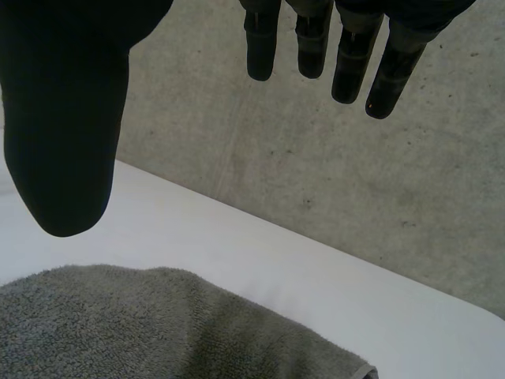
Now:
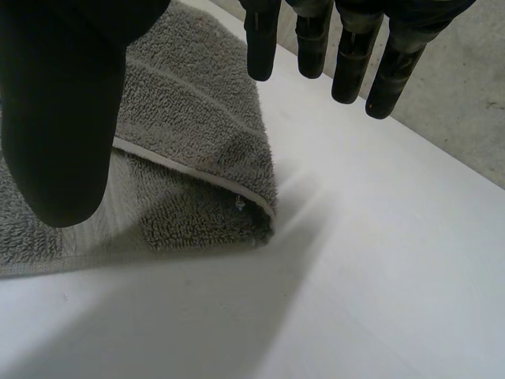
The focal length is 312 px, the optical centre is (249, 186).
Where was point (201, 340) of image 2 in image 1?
out of view
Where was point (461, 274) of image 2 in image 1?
out of view
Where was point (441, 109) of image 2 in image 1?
[368, 233]
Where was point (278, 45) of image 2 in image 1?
[214, 200]
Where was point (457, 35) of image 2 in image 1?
[359, 176]
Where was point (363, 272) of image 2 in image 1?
out of view
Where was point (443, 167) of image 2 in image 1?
[389, 293]
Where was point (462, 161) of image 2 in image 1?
[400, 273]
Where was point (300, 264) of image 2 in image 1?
out of view
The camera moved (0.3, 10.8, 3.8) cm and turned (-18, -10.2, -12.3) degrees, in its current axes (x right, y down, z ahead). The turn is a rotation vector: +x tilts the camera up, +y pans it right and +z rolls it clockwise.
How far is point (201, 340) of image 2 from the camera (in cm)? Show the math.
Match in image 1: out of view, so can't triangulate
Estimated depth ~ 13.8 cm
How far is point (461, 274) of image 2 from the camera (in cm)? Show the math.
Match in image 1: out of view, so can't triangulate
Estimated depth ~ 26.6 cm
